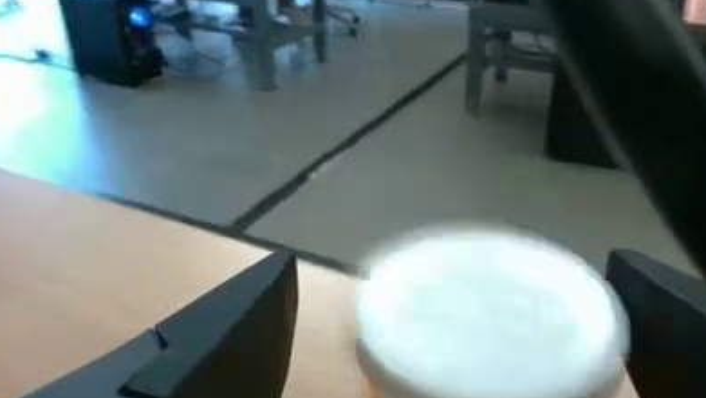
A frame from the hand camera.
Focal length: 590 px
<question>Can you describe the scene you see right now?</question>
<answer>I'm looking over a light wooden surface, with my dark gripper fingers on either side of an object with a round white top. Beyond the surface is a grey floor with a dark line across it. In the background there are grey furniture legs and a black box-like object with a blue light.</answer>
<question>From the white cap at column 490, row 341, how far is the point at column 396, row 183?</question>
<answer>Approximately 2.21 m</answer>
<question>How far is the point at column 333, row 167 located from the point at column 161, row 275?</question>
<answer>Approximately 2.22 m</answer>
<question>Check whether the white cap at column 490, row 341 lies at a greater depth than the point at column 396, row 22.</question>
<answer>No</answer>
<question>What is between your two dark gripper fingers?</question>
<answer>An object with a round white top</answer>
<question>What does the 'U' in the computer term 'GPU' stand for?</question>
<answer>Unit</answer>
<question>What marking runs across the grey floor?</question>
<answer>A long dark line</answer>
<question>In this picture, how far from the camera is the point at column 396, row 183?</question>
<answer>Approximately 2.30 m</answer>
